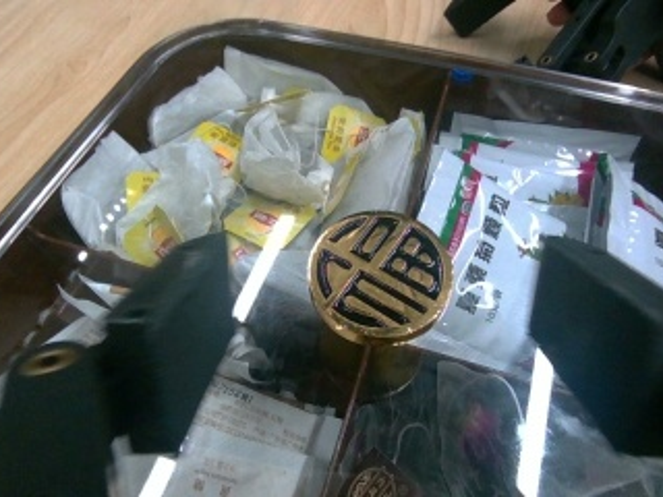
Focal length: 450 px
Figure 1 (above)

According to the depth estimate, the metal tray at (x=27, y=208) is 151 millimetres from the camera.
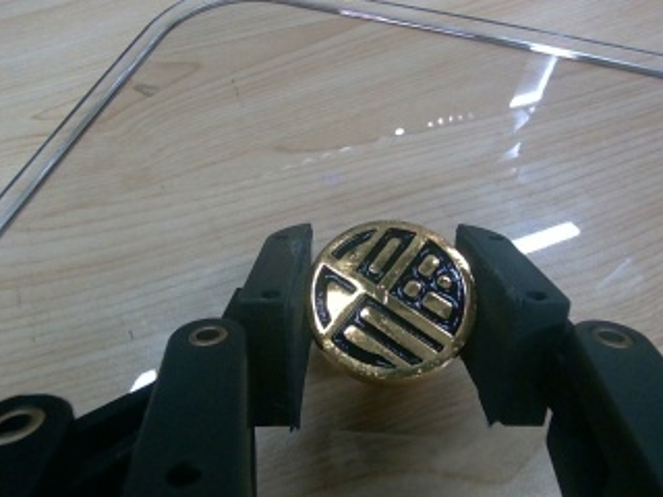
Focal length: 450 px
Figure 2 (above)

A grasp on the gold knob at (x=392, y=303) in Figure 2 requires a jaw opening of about 31 millimetres.
